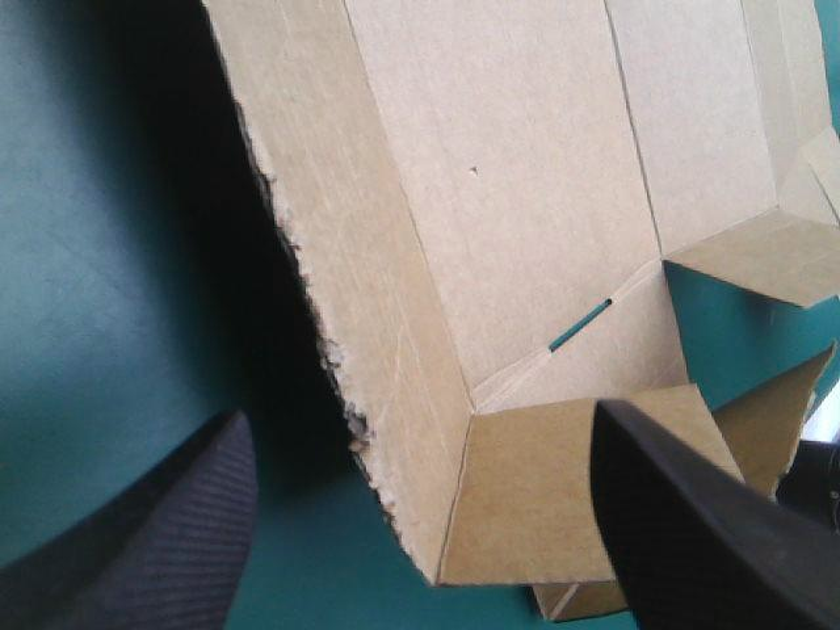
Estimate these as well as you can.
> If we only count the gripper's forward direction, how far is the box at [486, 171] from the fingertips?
roughly 7.0 inches
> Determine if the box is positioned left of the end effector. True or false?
false
